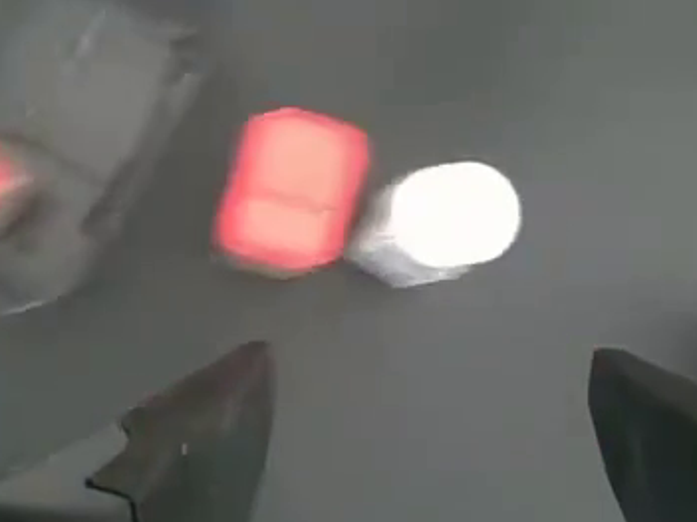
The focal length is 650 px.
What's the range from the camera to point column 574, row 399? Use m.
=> The depth of point column 574, row 399 is 0.393 metres.
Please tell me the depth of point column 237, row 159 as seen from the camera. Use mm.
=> Point column 237, row 159 is at a depth of 365 millimetres.
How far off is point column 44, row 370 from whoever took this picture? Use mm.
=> Point column 44, row 370 is at a depth of 338 millimetres.
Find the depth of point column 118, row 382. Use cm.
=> In camera coordinates, point column 118, row 382 has a depth of 34.4 centimetres.
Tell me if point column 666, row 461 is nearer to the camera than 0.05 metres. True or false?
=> False.
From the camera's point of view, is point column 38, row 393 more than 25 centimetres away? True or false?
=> True.
